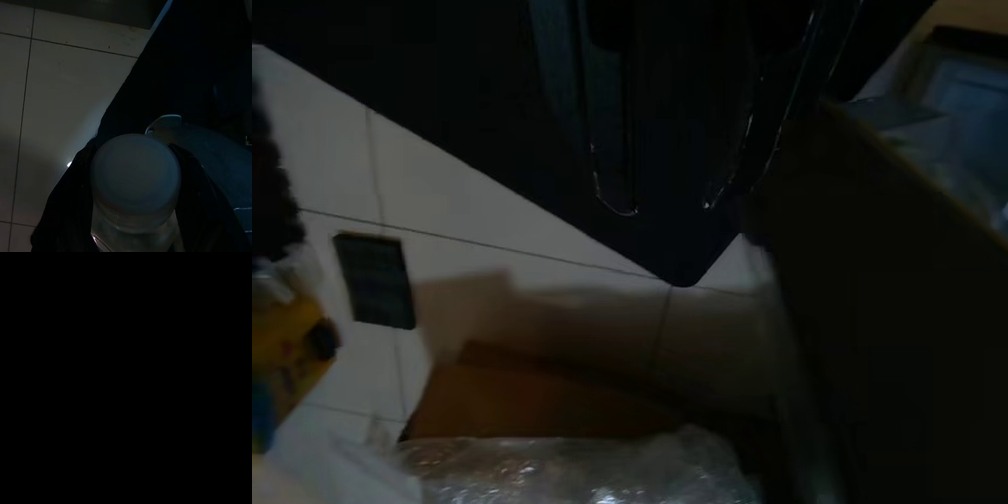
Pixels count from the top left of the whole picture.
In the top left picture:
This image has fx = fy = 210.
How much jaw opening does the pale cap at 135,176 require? 3.4cm.
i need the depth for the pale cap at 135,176 8.1cm.
